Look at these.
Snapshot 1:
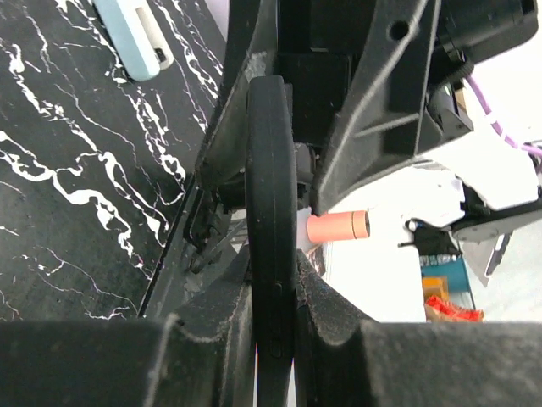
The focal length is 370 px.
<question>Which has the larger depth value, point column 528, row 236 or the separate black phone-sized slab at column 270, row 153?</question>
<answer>Point column 528, row 236 is the more distant one.</answer>
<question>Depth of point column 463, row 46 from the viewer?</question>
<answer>23.1 centimetres from the camera.</answer>
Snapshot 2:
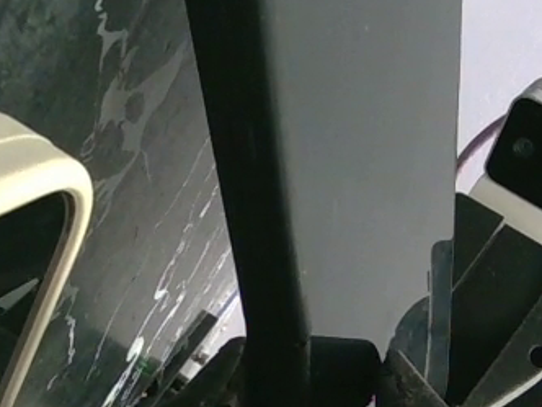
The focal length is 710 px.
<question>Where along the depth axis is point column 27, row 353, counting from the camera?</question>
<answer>Close to 13.2 centimetres.</answer>
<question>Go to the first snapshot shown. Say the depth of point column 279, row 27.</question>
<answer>Close to 17.9 centimetres.</answer>
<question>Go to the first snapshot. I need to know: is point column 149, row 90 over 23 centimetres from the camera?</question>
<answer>yes</answer>
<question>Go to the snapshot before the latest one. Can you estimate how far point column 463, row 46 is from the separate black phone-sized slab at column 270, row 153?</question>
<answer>approx 21.1 centimetres</answer>
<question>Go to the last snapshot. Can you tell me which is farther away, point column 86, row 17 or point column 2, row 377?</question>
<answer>I'd go with point column 2, row 377.</answer>
